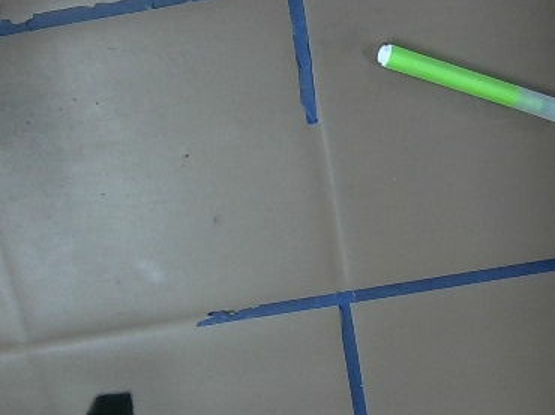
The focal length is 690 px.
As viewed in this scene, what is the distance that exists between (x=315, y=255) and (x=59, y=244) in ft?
0.619

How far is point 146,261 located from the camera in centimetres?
52.1

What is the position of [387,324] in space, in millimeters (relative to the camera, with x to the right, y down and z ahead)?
(84, 89, 535)

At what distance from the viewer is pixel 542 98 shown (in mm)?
463

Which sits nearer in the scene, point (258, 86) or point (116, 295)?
point (258, 86)

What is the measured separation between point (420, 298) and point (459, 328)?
4.0 centimetres

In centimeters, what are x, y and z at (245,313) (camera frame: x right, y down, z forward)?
(-2.4, 8.0, 53.5)

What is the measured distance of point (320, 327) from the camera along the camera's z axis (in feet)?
1.764

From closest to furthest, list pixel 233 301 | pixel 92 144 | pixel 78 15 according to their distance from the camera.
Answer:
pixel 78 15, pixel 92 144, pixel 233 301

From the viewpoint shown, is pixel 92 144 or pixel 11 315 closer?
pixel 92 144

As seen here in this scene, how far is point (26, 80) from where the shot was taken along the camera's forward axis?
1.559 feet

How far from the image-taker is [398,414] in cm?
56.4

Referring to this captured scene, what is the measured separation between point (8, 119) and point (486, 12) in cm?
33.6

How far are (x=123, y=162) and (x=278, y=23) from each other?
0.484 feet

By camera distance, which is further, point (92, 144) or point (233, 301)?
point (233, 301)

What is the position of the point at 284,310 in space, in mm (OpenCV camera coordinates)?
(5, 78, 533)

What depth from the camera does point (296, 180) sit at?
0.497m

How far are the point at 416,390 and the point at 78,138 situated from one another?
0.321m

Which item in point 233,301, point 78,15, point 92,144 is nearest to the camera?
point 78,15

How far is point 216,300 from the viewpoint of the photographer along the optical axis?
0.532 metres

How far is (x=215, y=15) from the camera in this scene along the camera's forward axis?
1.499ft

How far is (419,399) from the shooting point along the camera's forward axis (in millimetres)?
558

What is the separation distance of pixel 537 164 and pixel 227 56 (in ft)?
0.762
